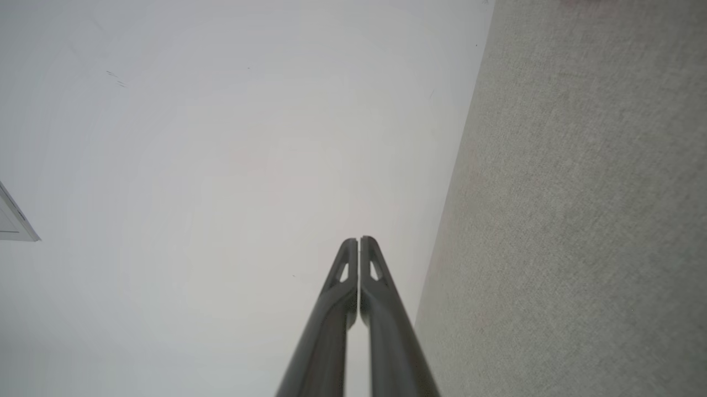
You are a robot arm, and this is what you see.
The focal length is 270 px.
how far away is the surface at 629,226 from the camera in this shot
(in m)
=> 0.135 meters
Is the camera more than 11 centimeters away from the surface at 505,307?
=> Yes
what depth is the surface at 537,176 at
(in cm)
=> 20.7 centimeters
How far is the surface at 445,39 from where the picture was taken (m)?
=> 0.470 meters
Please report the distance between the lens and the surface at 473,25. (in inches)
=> 18.3 inches
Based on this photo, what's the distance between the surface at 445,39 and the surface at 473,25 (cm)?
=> 5.5 centimeters
